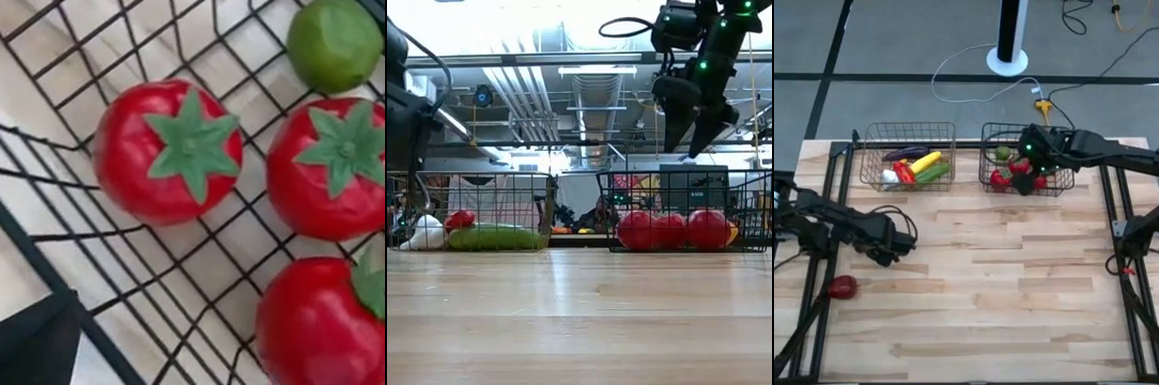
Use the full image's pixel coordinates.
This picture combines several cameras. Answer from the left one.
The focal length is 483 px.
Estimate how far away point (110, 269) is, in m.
0.262
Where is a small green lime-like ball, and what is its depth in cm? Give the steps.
Pixel: (337, 38)
Endpoints: (307, 5), (360, 84)
Span in pixels = √((360 − 307)² + (84 − 5)²) = 95 px
True span ≈ 4.9 cm
Distance = focal length × true span / span in pixels = 483 × 4.9 / 95 = 24.9 cm
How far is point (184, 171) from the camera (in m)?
0.205
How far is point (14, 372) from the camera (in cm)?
7.6
